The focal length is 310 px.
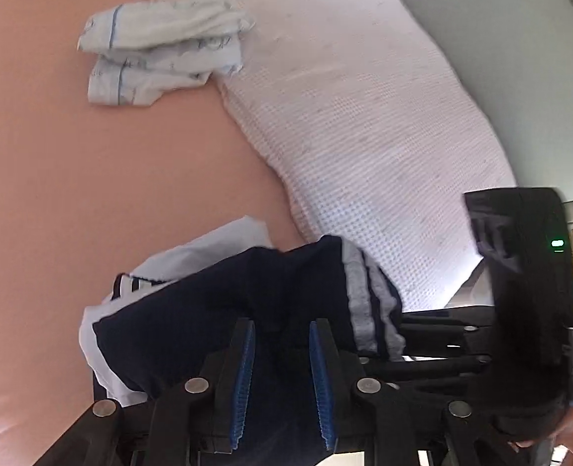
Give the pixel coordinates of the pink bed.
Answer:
(11,205)

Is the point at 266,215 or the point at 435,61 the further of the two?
the point at 435,61

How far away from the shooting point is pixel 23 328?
0.708 ft

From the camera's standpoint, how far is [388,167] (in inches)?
12.88

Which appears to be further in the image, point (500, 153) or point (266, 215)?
point (500, 153)

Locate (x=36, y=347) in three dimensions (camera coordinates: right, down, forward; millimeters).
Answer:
(-250, 110, 217)

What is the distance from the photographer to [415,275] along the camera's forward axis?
12.52 inches

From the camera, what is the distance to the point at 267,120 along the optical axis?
0.31m

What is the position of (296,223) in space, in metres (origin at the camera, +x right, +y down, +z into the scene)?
(0.011, -0.011, 0.336)

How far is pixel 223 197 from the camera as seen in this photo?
31.6 cm

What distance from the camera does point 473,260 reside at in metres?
0.36

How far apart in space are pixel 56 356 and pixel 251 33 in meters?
0.42

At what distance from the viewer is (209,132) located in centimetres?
32.0

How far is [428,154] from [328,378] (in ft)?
1.15

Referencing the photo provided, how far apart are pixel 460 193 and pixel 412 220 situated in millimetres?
99

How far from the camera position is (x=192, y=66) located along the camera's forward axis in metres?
0.28

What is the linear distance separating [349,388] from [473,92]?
54.3 cm
